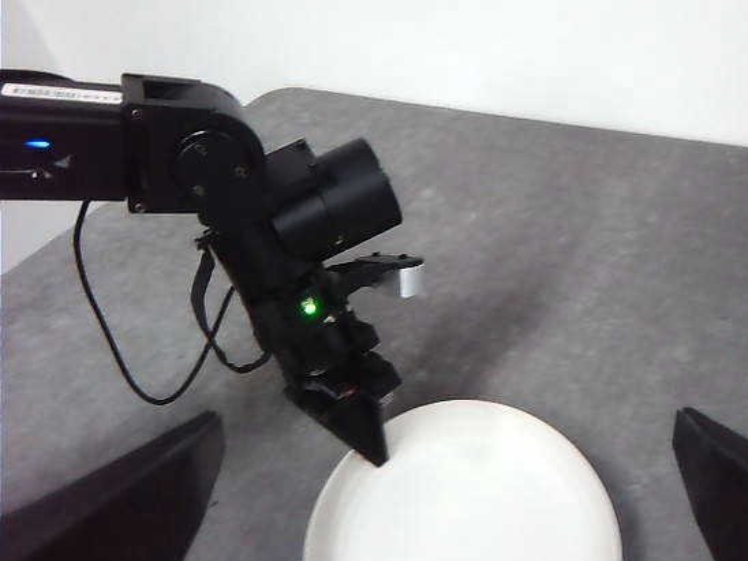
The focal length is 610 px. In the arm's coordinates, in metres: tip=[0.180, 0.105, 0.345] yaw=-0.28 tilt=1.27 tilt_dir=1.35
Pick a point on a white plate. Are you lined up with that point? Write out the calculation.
White plate: pixel (486, 515)
Spot straight below the gripper: below the picture
Error right in the picture ≈ -0.030 m
Error up in the picture ≈ 0.163 m
Picture right, in the arm's axes = (cos(yaw), sin(yaw)) = (cos(-0.28), sin(-0.28)) = (0.961, -0.276)
Picture up, in the arm's axes = (-sin(yaw), cos(yaw)) = (0.276, 0.961)
Move = error right × picture right + error up × picture up = -0.030 × (0.961, -0.276) + 0.163 × (0.276, 0.961) = (0.016, 0.165) m
New position = tip + move = (0.180, 0.105) + (0.016, 0.165) = (0.196, 0.270) m
Length of the move = √(0.016² + 0.165²) = 0.166 m
Lined up (within 0.02 m)? 0.166 ≥ 0.02, so no
